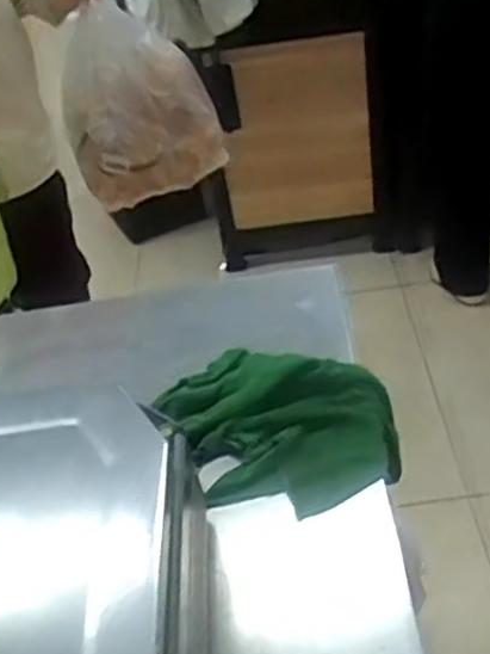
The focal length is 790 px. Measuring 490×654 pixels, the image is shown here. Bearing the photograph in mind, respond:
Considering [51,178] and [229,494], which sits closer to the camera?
[229,494]

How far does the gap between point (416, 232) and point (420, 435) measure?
623 mm

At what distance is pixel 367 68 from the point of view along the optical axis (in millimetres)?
1678

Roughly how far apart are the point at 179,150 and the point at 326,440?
0.554m

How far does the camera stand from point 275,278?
0.931m

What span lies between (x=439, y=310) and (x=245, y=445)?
4.532 ft

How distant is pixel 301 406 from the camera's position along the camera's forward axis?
0.787 meters

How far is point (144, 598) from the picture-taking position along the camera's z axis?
0.533m

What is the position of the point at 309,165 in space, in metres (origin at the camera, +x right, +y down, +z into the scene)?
(0.155, -0.381, 1.897)

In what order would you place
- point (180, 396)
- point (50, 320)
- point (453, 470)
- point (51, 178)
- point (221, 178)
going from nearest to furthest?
point (180, 396) → point (50, 320) → point (51, 178) → point (453, 470) → point (221, 178)

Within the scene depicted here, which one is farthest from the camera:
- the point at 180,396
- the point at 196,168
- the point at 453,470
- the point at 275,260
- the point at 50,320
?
the point at 275,260

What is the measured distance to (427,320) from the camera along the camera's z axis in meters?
2.042

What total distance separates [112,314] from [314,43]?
845 mm

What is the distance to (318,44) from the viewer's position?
5.290 feet

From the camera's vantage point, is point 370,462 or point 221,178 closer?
point 370,462

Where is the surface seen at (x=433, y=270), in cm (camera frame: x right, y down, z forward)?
(50.5, -15.1, 209.0)

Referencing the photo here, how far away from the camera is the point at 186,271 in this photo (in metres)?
2.352

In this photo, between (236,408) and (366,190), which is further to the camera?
(366,190)

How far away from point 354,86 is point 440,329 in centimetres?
67.0

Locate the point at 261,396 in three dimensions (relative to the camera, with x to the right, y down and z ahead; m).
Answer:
(0.018, 0.072, 0.802)

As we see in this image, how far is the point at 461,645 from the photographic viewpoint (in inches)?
50.96

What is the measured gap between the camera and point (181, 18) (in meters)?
1.513

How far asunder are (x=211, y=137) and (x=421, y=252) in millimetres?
1073
